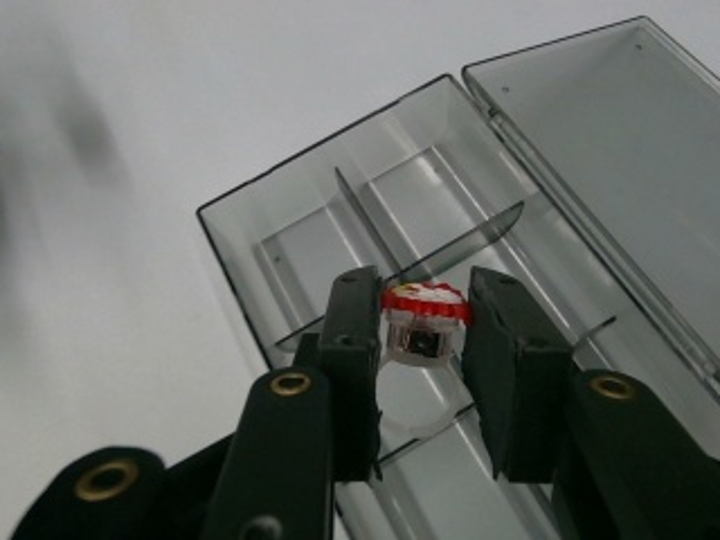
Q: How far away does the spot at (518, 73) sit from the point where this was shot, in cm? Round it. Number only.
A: 26
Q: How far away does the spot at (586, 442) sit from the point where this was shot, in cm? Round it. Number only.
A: 6
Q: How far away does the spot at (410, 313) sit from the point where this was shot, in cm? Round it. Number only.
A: 9
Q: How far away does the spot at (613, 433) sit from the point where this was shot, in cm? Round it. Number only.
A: 6
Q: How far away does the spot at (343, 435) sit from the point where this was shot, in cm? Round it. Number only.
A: 7
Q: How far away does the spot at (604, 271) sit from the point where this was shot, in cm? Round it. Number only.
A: 21
